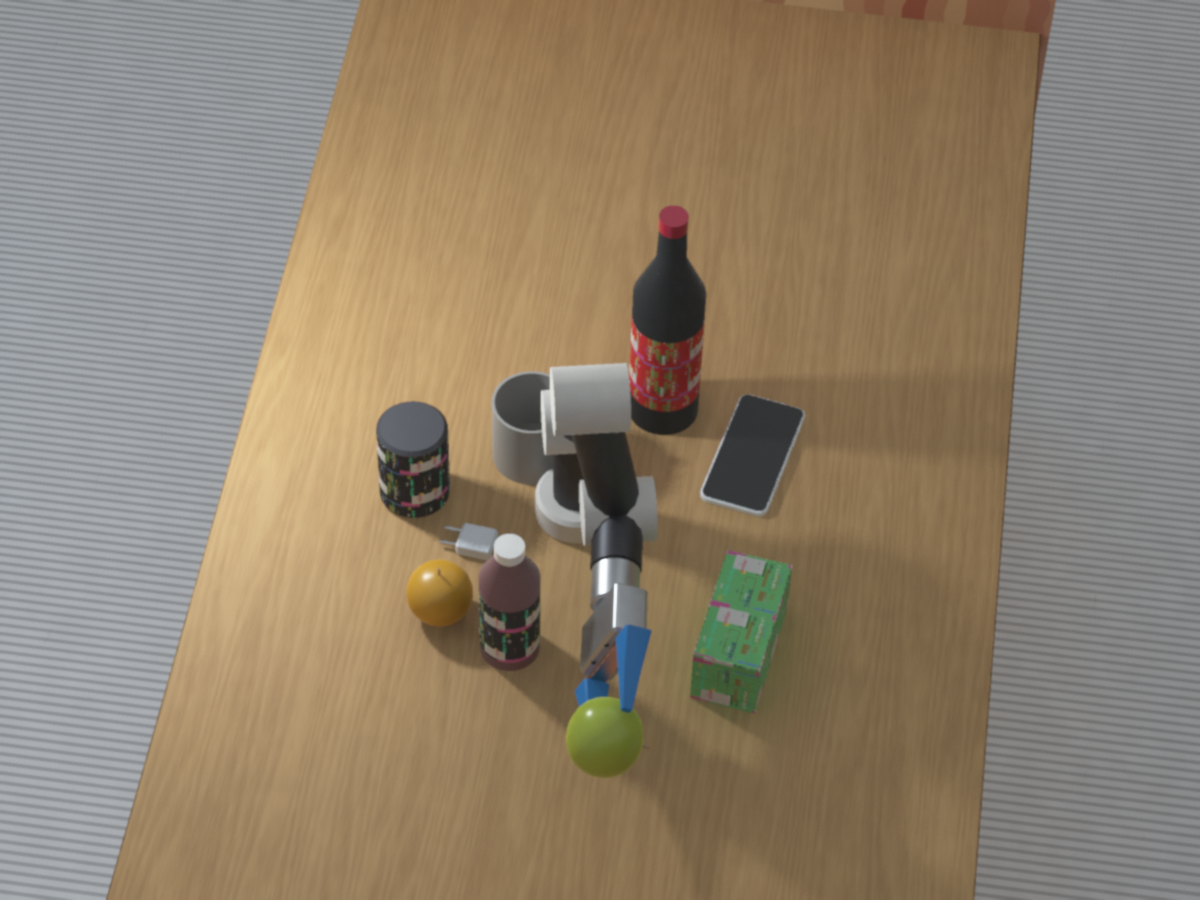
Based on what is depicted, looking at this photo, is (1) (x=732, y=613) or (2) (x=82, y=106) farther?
(2) (x=82, y=106)

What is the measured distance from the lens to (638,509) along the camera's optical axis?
3.02 meters

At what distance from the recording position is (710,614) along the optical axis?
304.7cm

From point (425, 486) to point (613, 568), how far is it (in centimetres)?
27.7

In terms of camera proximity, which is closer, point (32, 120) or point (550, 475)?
point (550, 475)

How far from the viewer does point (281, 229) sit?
4405mm

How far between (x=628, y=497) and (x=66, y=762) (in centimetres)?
112.7

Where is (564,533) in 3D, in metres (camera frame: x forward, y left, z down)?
(3.180, 0.037, 0.086)

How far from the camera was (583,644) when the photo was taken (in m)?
2.99

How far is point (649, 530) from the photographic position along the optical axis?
303.3 cm

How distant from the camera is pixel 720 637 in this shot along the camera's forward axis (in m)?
3.03

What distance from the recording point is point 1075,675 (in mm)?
3942

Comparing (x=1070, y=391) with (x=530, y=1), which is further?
(x=1070, y=391)

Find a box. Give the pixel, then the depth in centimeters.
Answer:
(740, 631), 303.5 centimeters

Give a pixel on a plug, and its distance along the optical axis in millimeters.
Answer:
[473, 541], 3175 millimeters

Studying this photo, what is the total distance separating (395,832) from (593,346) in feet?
2.14

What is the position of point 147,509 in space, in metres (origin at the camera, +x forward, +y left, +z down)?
(4.081, 0.602, 0.079)

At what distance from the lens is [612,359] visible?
3354 mm

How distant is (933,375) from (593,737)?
2.306 feet
